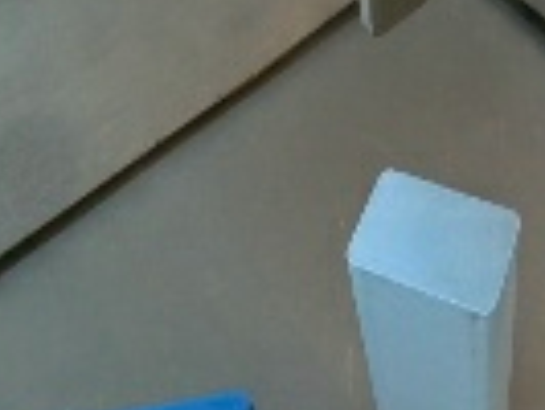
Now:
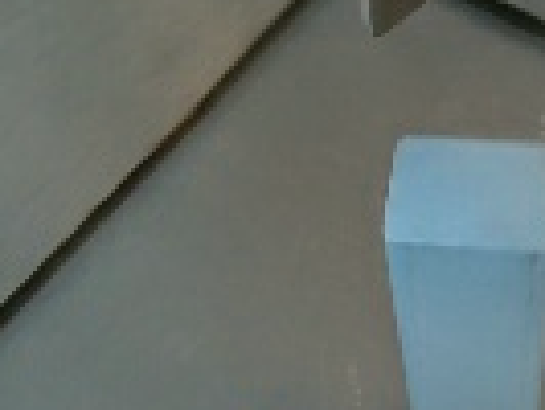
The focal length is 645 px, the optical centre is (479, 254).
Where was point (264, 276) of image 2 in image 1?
[292, 242]
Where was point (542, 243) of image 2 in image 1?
[484, 306]
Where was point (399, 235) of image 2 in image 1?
[360, 261]
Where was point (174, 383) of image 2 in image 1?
[197, 316]
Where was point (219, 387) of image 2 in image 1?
[233, 331]
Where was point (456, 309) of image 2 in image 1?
[410, 339]
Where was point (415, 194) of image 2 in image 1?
[384, 226]
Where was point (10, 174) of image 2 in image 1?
[96, 92]
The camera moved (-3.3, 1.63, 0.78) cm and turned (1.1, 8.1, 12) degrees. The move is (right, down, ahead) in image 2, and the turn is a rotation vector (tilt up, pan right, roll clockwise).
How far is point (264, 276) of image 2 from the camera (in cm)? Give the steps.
In image 1: (292, 242)
Lens distortion: small
Without the rotation = (292, 242) rotated by (-1.1, -8.1, -12) degrees = (192, 305)
Parallax in x = 192 - 264 = -72 px
Pixels from centre = 192 - 479 = -287 px
Depth = (focal length · move right - pixels from centre · move ahead) / parallax = (645 · (-3.3) - (-287) · 0.78) / (-72) = (-2128.5 - (-223.86)) / (-72) = -1904.64 / (-72) = 26.5 cm
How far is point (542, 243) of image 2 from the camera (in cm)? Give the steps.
In image 1: (484, 306)
Lens distortion: small, but non-square pixels can throw off triangulation
Depth by eye ≈ 14.8 cm
